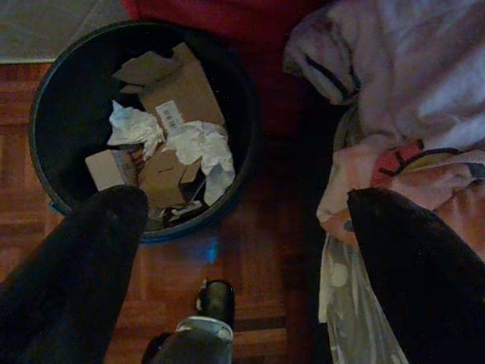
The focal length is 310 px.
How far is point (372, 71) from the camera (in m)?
0.298
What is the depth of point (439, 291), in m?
0.063
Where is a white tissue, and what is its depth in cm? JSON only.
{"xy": [135, 127], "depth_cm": 51.7}
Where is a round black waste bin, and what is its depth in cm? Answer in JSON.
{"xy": [71, 109], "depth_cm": 44.2}
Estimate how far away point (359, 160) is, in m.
0.278
